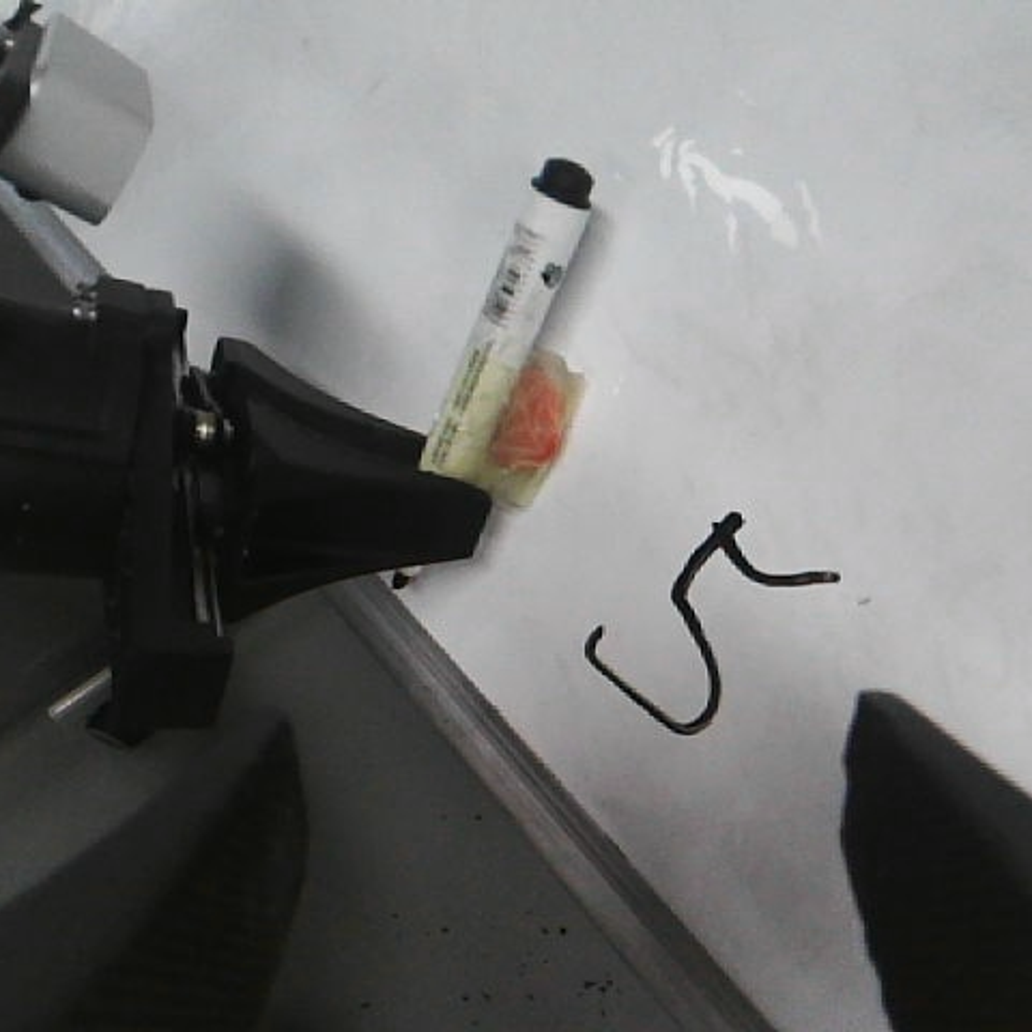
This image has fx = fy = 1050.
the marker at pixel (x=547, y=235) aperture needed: 1.5 centimetres.
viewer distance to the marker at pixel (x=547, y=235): 25.8 centimetres.
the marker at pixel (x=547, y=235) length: 8.7 centimetres.
